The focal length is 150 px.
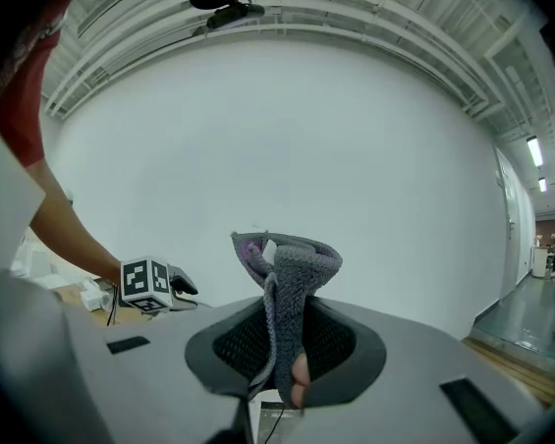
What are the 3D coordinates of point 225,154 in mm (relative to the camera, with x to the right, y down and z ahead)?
(-237, -303, 626)

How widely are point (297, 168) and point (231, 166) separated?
28.5cm

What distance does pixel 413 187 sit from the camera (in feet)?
1.928

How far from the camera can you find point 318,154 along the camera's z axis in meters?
0.614

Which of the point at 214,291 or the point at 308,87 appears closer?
the point at 214,291

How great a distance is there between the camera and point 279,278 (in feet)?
0.292

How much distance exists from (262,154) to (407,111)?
40.38 inches

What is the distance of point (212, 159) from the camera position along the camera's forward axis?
62.5 cm

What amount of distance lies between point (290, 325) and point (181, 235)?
66.1 cm

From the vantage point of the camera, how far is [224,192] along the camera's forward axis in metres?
0.607

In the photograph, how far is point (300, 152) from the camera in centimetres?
61.7

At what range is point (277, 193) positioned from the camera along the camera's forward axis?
0.600 meters

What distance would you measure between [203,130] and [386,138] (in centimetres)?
95.5

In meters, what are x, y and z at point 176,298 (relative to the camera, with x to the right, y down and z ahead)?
(-0.226, 0.166, 0.275)

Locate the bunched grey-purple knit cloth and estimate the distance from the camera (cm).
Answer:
(287, 272), 8.8 cm

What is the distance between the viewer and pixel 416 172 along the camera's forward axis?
59.5 cm
